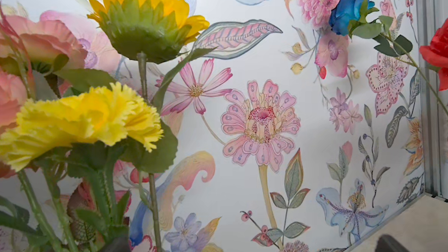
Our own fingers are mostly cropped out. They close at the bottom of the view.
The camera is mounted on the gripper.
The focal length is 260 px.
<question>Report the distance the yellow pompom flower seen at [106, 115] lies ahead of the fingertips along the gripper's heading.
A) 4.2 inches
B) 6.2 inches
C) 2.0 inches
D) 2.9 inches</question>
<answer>C</answer>
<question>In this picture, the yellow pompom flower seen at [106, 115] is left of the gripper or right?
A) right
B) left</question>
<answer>B</answer>
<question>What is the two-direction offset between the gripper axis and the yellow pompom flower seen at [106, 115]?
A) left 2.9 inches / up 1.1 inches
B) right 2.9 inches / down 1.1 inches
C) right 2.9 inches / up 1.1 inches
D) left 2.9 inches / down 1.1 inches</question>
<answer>A</answer>
